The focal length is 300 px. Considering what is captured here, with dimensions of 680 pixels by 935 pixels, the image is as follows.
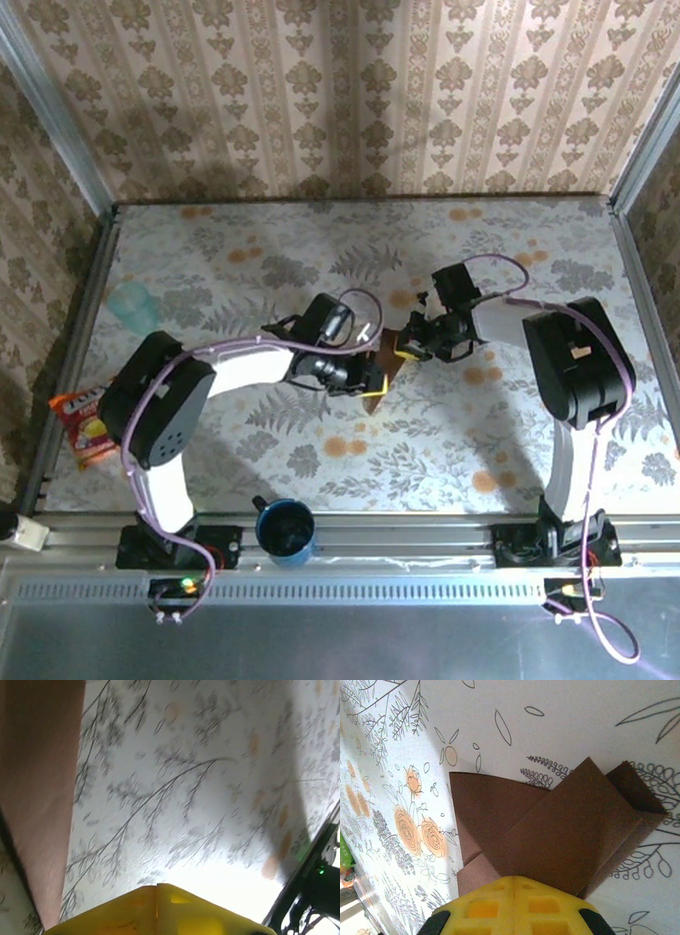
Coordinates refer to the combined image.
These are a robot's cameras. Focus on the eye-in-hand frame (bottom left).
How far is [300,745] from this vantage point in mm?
292

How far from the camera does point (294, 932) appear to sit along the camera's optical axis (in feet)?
1.189

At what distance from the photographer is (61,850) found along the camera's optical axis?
4.57 inches

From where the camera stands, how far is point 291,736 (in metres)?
0.273

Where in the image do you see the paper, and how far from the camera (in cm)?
(17, 720), 9.2 cm

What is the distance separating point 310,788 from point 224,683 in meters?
0.217

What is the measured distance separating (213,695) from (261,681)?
2.39 inches

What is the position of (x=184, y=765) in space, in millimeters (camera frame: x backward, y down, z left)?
(-164, -23, -8)

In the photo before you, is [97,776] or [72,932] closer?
[72,932]

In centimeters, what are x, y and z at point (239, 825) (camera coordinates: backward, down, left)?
(-23.0, 1.3, -5.1)

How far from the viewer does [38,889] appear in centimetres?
11.2

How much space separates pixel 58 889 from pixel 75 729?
0.063 meters

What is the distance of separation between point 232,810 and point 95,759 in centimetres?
12.4

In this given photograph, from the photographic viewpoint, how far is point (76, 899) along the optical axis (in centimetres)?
12.8

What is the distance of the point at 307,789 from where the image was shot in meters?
0.339

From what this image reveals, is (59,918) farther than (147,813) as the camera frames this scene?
No

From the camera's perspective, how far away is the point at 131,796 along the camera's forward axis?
139 mm
